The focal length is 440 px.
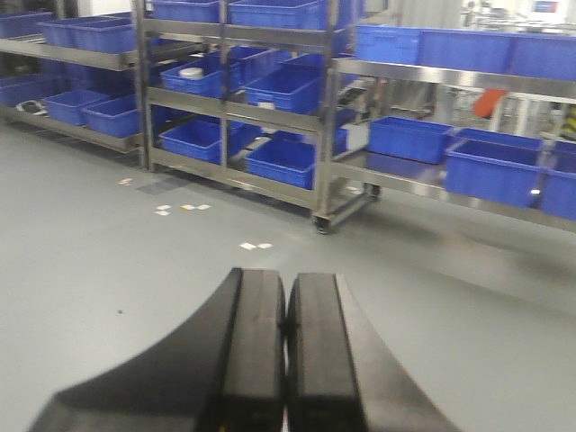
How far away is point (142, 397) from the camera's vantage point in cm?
6.3

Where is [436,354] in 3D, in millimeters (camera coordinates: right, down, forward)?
(552, 548, 1551)

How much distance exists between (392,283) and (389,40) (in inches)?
40.05

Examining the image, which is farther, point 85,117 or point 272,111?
point 85,117

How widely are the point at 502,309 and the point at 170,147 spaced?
199.6cm

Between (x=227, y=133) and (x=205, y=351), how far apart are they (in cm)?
253.6

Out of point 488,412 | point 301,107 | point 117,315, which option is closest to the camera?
point 488,412

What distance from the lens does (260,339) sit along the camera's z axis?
8.6cm

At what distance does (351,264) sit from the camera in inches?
80.57

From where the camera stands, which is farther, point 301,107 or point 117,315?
point 301,107

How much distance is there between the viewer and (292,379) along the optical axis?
0.07 meters

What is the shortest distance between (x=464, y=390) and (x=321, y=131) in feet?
3.93

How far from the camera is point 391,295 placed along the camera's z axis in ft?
6.08

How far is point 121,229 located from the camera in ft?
7.42

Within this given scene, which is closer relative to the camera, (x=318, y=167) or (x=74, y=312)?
(x=74, y=312)

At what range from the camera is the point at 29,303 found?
1.69 m

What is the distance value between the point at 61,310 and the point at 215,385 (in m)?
1.85

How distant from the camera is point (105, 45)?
2634mm

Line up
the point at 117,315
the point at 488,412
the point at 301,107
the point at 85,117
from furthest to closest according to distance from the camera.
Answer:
the point at 85,117
the point at 301,107
the point at 117,315
the point at 488,412

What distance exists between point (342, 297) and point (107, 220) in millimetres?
2427

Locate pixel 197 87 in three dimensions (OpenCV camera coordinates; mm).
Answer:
(-439, -595, 2439)

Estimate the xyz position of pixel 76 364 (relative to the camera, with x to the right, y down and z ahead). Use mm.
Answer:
(-641, 537, 1431)

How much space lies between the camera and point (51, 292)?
177.9 cm
